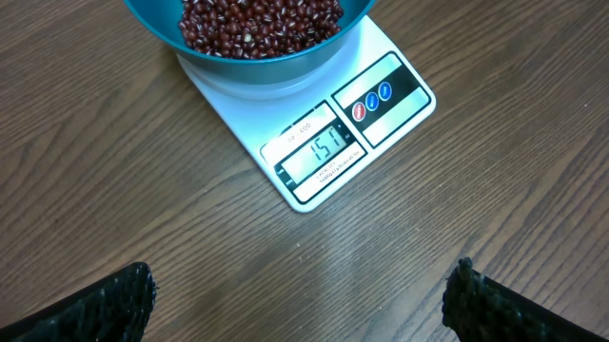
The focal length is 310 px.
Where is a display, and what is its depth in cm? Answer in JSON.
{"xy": [316, 152], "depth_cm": 24.4}
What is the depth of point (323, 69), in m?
0.242
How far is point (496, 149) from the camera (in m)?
0.267
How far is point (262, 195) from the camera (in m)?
0.254
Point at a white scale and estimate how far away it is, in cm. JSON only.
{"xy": [316, 123], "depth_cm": 24.7}
